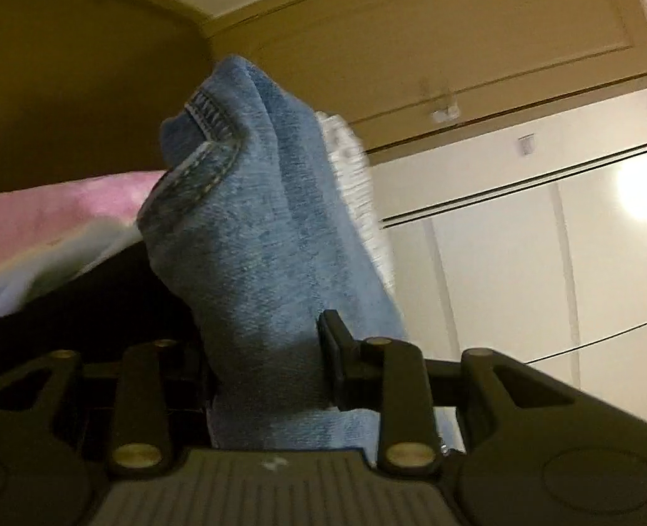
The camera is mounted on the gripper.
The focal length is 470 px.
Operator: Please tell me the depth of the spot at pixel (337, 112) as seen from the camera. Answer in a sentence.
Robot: In camera coordinates, the spot at pixel (337, 112) has a depth of 194.5 centimeters.
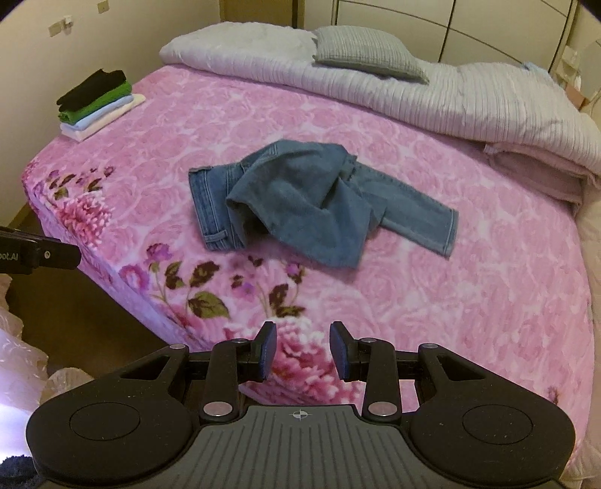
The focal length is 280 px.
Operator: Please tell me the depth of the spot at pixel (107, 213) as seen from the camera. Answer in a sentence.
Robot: In camera coordinates, the spot at pixel (107, 213) has a depth of 57.5 centimeters.
